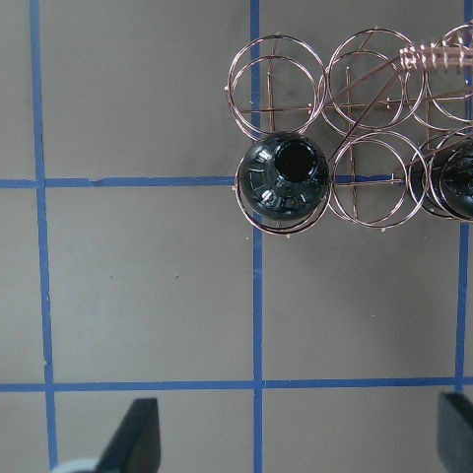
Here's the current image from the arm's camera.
Input: In the approach direction, what's the distance between the fingertips and the bottle at (x=284, y=169), in centimetres? Round it.
Output: 11 centimetres
Input: In the gripper frame, how far must I translate up or down so I'm aligned with the bottle at (x=284, y=169), in centimetres? Round it.
Output: 9 centimetres up
